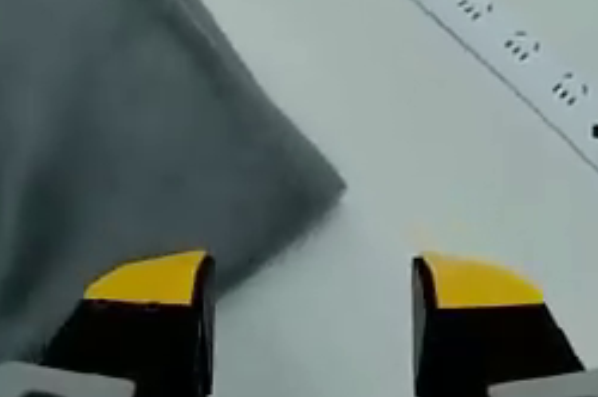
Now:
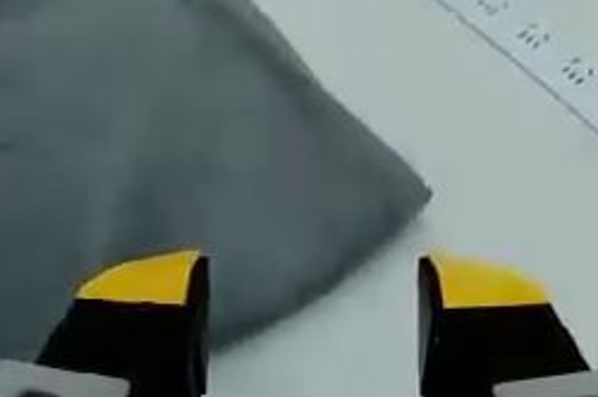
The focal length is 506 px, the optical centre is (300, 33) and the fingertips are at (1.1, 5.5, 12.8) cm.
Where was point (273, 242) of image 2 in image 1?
[184, 229]
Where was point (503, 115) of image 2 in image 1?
[436, 94]
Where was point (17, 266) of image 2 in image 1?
out of view
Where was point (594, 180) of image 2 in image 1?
[537, 167]
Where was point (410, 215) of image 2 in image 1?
[325, 204]
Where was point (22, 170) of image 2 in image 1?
out of view
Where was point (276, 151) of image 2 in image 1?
[189, 132]
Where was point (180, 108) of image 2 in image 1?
[94, 85]
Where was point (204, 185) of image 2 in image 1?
[115, 166]
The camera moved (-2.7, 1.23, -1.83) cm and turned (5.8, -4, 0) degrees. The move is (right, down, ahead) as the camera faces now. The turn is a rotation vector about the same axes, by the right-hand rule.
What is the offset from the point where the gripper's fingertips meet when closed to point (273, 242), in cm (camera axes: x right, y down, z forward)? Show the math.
In image 1: (184, 229)
Lens distortion: too large to triangulate
Depth ≈ 23.5 cm
Right of the camera ≈ -1.3 cm
Down from the camera ≈ 10.4 cm
From the fingertips = (right, down, depth) − fingertips = (-1.3, 10.4, 23.5) − (1.1, 5.5, 12.8) = (-2.4, 4.9, 10.7) cm
Is that point where the fingertips would close? no
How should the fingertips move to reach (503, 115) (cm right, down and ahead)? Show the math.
In image 1: (436, 94)
Lens distortion: too large to triangulate
Depth ≈ 28.8 cm
Right of the camera ≈ 12.4 cm
Down from the camera ≈ 5.0 cm
From the fingertips = (right, down, depth) − fingertips = (12.4, 5.0, 28.8) − (1.1, 5.5, 12.8) = (11.3, -0.5, 16.0) cm
Is that point where the fingertips would close? no
